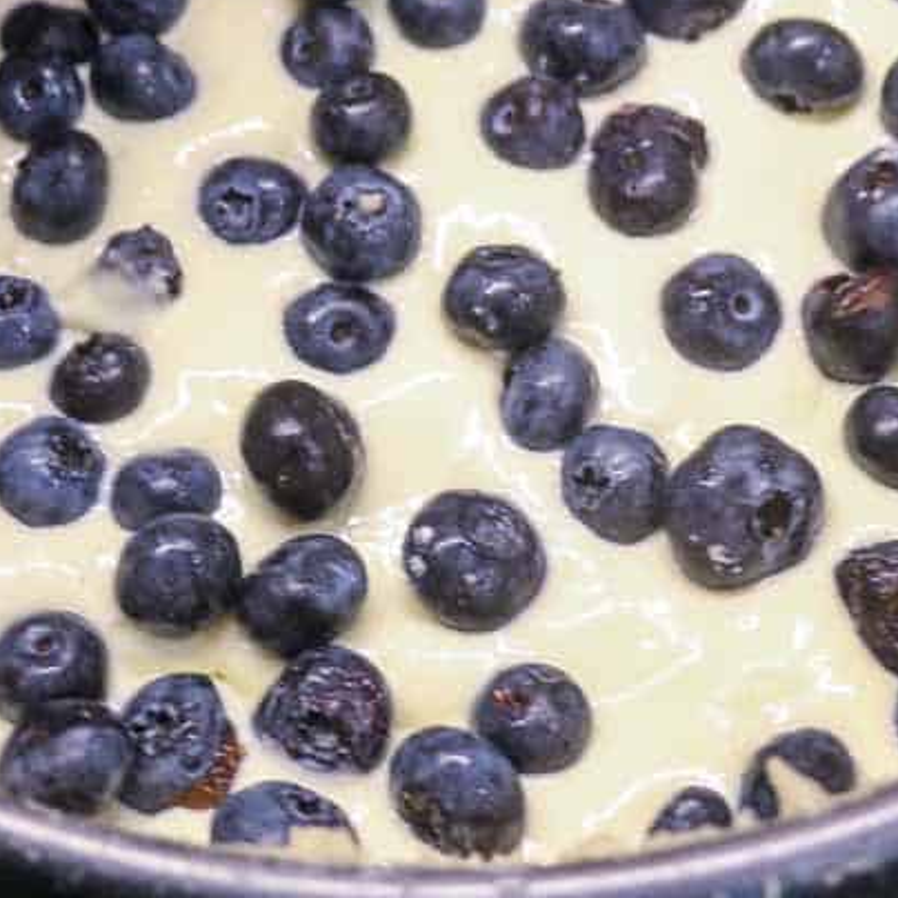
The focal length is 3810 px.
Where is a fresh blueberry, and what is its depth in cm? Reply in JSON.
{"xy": [743, 507], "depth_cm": 37.5}
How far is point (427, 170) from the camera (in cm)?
41.0
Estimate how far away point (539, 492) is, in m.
0.39
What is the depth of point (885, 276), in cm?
39.1
